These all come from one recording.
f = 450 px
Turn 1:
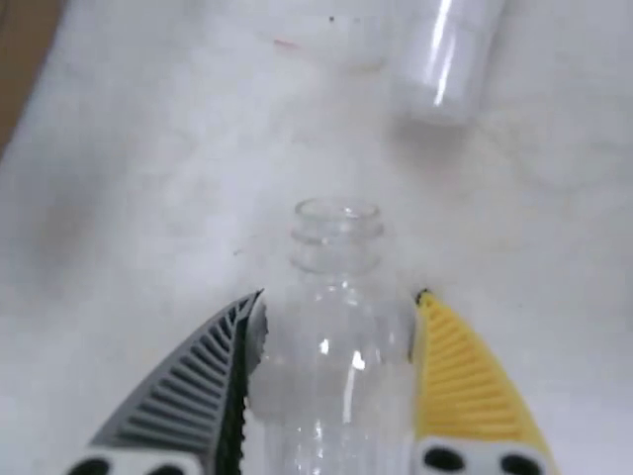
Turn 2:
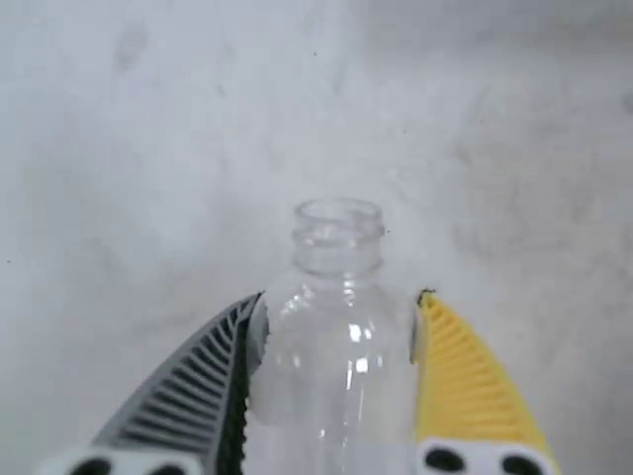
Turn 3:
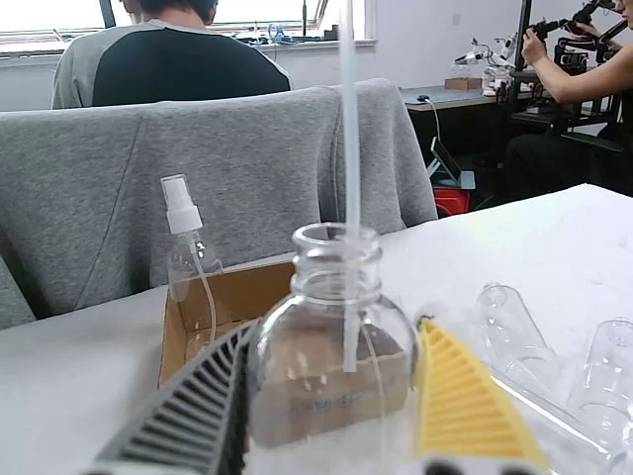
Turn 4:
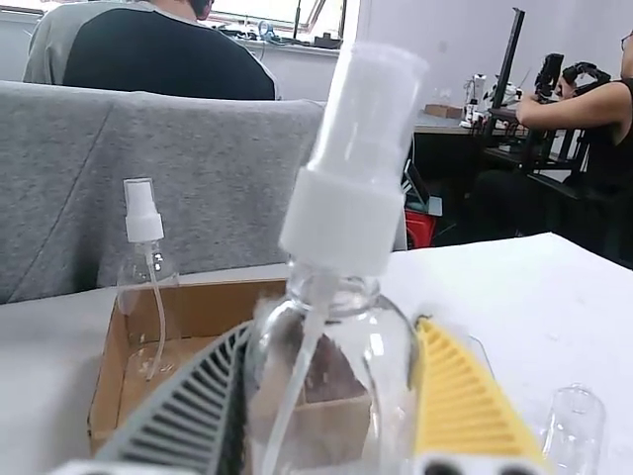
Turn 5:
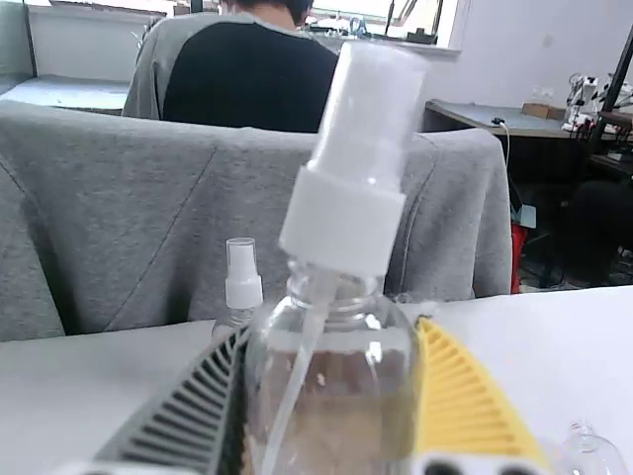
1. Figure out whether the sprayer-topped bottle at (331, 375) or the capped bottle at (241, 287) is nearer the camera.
The sprayer-topped bottle.
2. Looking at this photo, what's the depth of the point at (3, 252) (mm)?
382 mm.
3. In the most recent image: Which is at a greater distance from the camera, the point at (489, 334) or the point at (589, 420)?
The point at (489, 334).
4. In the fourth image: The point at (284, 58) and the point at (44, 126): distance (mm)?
2454 mm.
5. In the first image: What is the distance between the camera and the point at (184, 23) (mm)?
122 mm.
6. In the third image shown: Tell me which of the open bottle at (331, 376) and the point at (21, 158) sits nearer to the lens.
The open bottle at (331, 376).
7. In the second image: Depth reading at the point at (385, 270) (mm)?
154 mm.
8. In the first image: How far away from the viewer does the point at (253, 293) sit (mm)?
145 mm.
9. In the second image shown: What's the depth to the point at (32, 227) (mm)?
182 mm.
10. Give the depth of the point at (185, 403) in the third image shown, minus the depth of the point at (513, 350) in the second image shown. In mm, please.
-55 mm.
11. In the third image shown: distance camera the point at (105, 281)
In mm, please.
524 mm.
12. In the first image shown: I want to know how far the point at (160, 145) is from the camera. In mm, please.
136 mm.
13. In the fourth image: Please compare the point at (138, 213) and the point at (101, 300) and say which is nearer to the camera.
The point at (138, 213).
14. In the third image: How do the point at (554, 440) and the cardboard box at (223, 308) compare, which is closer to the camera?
The point at (554, 440).
